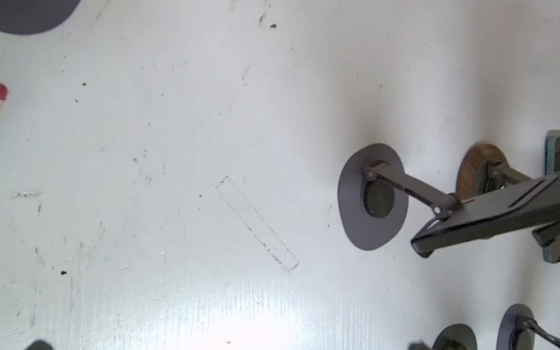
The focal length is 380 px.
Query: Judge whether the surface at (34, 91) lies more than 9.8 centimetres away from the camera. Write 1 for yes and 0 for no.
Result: 1
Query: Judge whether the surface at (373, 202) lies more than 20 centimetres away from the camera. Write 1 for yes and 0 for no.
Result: 1
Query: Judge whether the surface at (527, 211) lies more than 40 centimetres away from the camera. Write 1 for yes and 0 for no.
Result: 0
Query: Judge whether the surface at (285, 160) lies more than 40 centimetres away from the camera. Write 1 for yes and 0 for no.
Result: 0
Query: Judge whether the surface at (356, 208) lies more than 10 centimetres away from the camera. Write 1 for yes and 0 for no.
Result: 1
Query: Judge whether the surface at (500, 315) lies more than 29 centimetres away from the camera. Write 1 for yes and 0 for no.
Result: 1
